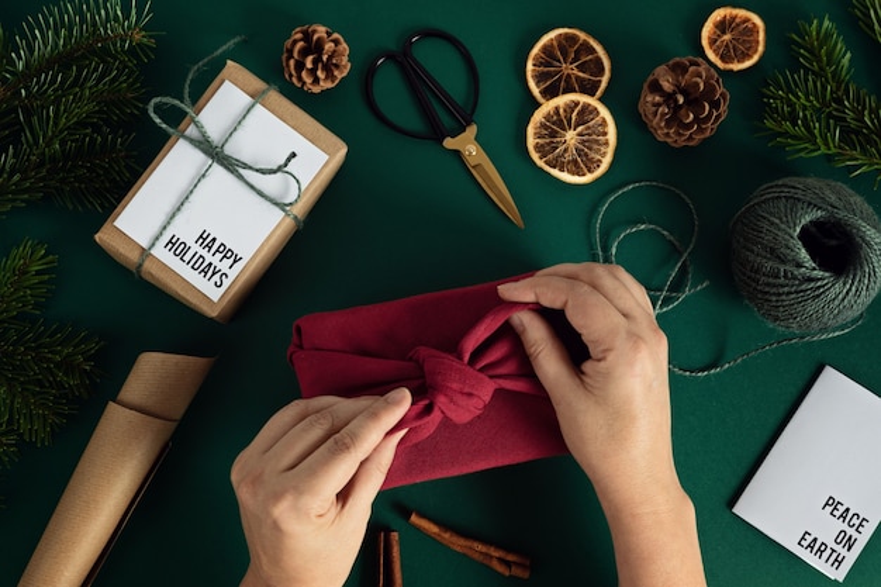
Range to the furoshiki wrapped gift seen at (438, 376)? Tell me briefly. From the lens, the furoshiki wrapped gift seen at (438, 376) is about 0.735 metres away.
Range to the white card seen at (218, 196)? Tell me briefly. From the lens, the white card seen at (218, 196) is about 0.820 metres away.
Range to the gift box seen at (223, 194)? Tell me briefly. From the lens, the gift box seen at (223, 194) is about 0.820 metres away.
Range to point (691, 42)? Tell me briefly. From the lens, point (691, 42) is about 0.912 metres away.
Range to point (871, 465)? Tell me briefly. From the lens, point (871, 465) is about 0.875 metres away.
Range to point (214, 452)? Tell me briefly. From the lens, point (214, 452) is about 0.879 metres away.
